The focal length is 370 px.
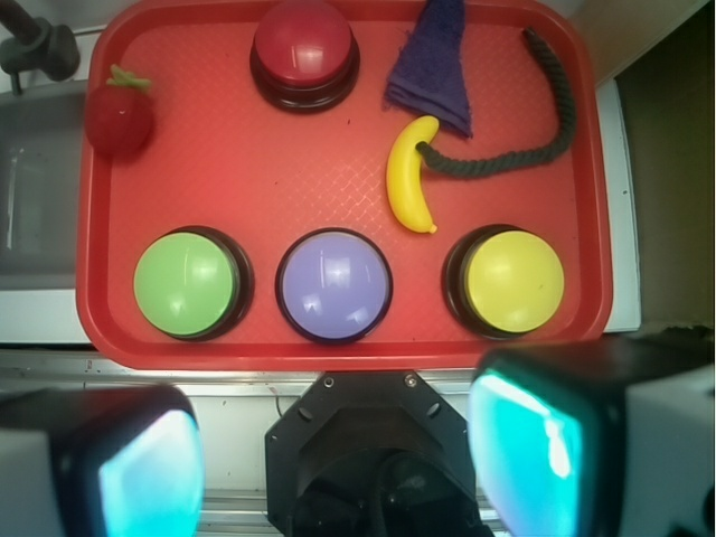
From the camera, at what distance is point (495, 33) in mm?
301

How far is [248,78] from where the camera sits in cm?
29.5

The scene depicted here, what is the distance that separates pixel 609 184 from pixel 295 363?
0.966 feet

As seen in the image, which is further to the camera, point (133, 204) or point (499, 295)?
point (133, 204)

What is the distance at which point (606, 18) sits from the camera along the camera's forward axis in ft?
0.86

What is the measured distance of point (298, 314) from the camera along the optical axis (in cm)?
25.0

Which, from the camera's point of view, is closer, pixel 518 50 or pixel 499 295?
pixel 499 295

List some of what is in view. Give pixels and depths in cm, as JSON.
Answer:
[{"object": "lavender-blue button", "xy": [333, 285], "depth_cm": 24.8}, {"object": "green button", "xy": [185, 283], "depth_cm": 24.5}]

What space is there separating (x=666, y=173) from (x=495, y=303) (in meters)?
0.18

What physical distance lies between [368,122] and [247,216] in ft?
0.40

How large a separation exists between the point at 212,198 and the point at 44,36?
0.19 m

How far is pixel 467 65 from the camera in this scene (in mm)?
299

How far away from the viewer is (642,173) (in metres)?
0.29

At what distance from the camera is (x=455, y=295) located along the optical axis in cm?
26.6

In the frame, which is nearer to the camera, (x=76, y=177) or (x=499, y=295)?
(x=499, y=295)

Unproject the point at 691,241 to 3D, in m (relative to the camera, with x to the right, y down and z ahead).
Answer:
(0.259, -0.024, 0.247)

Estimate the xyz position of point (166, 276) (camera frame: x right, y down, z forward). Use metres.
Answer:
(-0.117, 0.002, 0.245)

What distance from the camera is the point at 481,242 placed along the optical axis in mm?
254
